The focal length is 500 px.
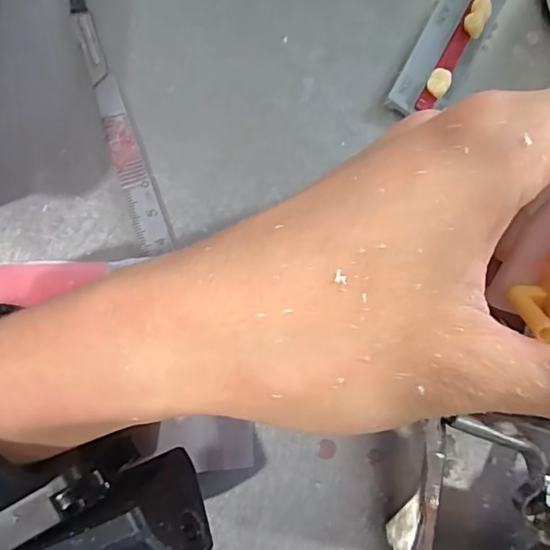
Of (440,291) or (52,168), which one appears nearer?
(440,291)

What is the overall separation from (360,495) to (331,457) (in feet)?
0.06

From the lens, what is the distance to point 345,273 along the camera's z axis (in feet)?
0.32

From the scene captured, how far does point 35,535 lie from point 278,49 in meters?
0.16

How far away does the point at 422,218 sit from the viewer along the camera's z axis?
98 mm

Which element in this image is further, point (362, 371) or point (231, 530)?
point (231, 530)

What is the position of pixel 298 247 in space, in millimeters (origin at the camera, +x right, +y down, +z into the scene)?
(5, -6, 101)

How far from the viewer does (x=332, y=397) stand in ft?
0.33

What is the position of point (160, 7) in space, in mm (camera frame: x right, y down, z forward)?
(-39, -93, 170)

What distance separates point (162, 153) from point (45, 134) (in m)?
0.04

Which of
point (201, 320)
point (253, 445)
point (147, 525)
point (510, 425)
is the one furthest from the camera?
point (253, 445)

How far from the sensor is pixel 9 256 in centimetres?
16.5

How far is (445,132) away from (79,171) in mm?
120

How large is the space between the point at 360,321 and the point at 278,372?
1.9 centimetres

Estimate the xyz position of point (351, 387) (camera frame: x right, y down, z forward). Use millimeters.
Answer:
(16, 23, 101)

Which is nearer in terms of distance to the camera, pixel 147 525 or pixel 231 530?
pixel 147 525

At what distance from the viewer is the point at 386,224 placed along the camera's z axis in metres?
0.10

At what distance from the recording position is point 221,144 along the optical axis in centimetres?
17.3

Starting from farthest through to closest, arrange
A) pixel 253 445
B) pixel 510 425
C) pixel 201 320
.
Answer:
pixel 253 445, pixel 510 425, pixel 201 320

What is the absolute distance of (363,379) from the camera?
10.1 cm

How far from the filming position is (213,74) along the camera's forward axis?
0.566 ft

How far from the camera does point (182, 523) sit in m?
0.14

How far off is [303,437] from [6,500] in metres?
0.10
